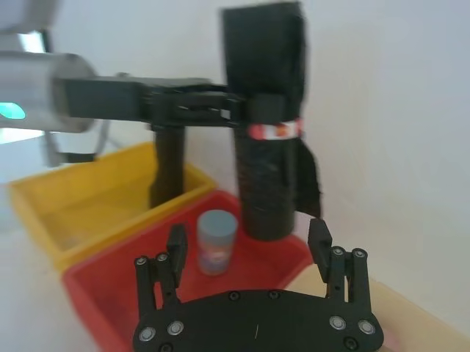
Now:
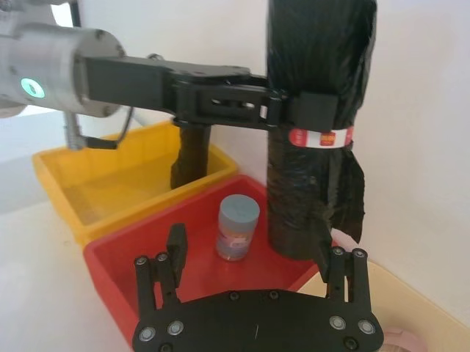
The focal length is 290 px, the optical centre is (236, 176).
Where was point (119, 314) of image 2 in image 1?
[101, 336]
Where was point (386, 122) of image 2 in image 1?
[345, 132]
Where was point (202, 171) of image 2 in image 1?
[179, 189]
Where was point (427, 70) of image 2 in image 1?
[374, 85]
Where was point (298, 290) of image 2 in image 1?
hidden
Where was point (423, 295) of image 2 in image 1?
[394, 291]
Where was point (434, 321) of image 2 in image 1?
[405, 314]
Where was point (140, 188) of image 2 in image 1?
[119, 211]
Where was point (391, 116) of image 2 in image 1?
[349, 126]
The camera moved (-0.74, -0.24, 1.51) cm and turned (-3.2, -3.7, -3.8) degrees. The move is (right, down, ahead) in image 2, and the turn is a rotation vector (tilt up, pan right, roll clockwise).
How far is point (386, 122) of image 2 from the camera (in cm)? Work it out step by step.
In image 1: (345, 132)
Lens distortion: small
Corrected for the turn = (345, 132) rotated by (3.2, 3.7, 3.8) degrees = (371, 122)
Shift in x = 371 − 386 = -15 px
Pixels from centre = 371 − 236 = 135 px
Depth = (focal length × move right − pixels from centre × move ahead) / shift = (290 × (-0.74) − 135 × 1.51) / (-15) = (-214.6 − 203.85) / (-15) = -418.45 / (-15) = 27.9 cm
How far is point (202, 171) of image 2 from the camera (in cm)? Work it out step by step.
In image 1: (179, 189)
Lens distortion: small
Corrected for the turn = (179, 189) rotated by (3.2, 3.7, 3.8) degrees = (198, 170)
Shift in x = 198 − 202 = -4 px, too small to triangulate
Depth ≈ 43.7 cm
